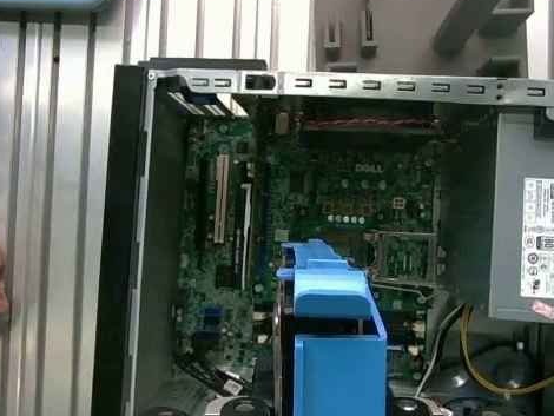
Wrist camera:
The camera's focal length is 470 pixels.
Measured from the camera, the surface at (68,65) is five hundred seven millimetres away.
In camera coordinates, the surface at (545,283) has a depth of two hundred ninety-nine millimetres.
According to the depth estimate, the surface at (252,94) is three hundred eight millimetres from the camera.
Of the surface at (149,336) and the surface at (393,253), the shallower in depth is the surface at (149,336).
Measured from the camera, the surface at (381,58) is four hundred sixty-two millimetres away.
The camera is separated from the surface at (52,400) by five hundred three millimetres.
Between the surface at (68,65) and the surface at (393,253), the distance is three hundred ninety-six millimetres.
